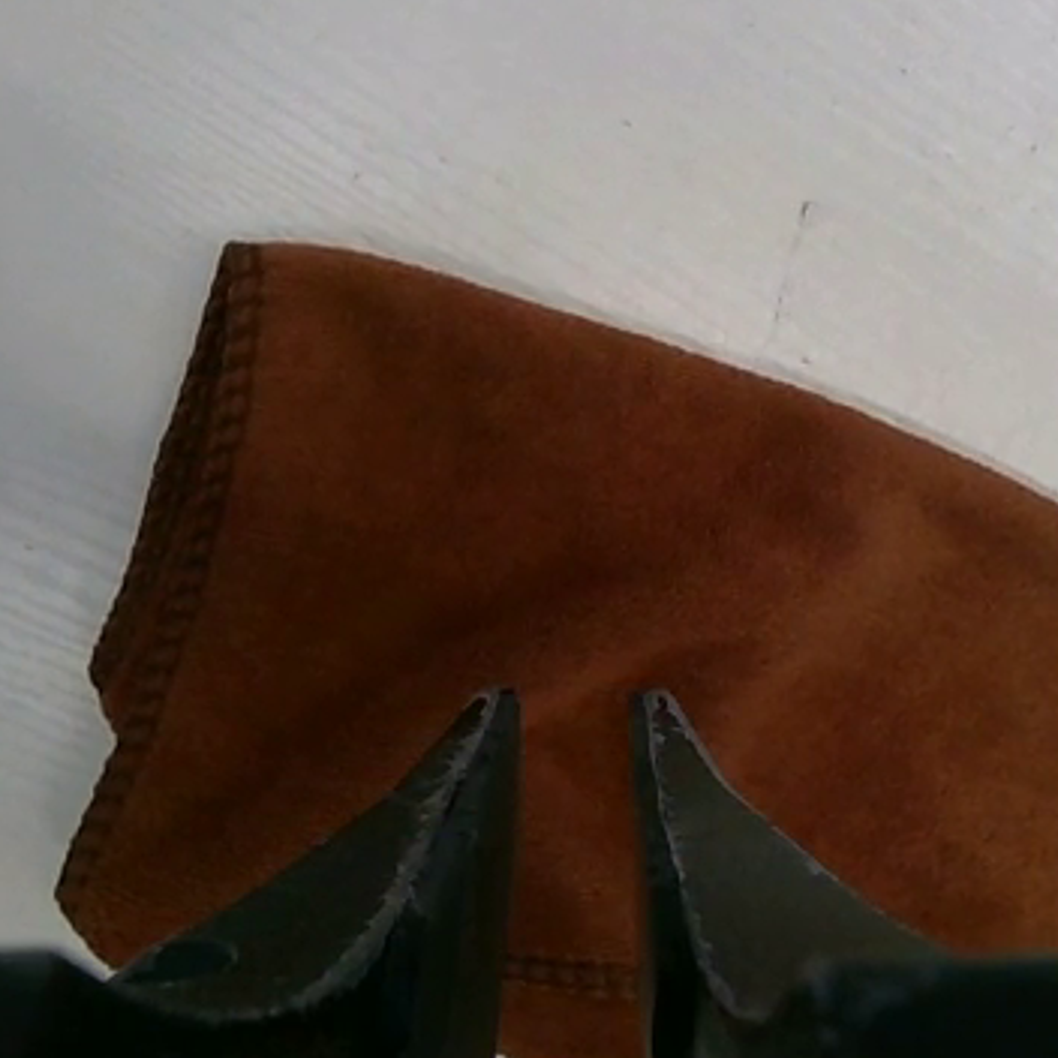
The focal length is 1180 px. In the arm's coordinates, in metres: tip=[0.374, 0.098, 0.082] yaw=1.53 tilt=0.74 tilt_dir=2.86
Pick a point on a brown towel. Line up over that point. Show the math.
Brown towel: pixel (437, 488)
Spot straight below the gripper: (514, 603)
Gap right in the picture ≈ -0.014 m
Gap up in the picture ≈ 0.021 m
Picture right, in the arm's axes = (cos(yaw), sin(yaw)) = (cos(1.53), sin(1.53)) = (0.041, 0.999)
Picture up, in the arm's axes = (-sin(yaw), cos(yaw)) = (-0.999, 0.041)
Move = gap right × picture right + gap up × picture up = -0.014 × (0.041, 0.999) + 0.021 × (-0.999, 0.041) = (-0.022, -0.013) m
New position = tip + move = (0.374, 0.098) + (-0.022, -0.013) = (0.352, 0.085) m
Distance to move = √((-0.022)² + (-0.013)²) = 0.026 m
Lined up to begin with (within 0.02 m)? 0.026 ≥ 0.02, so no
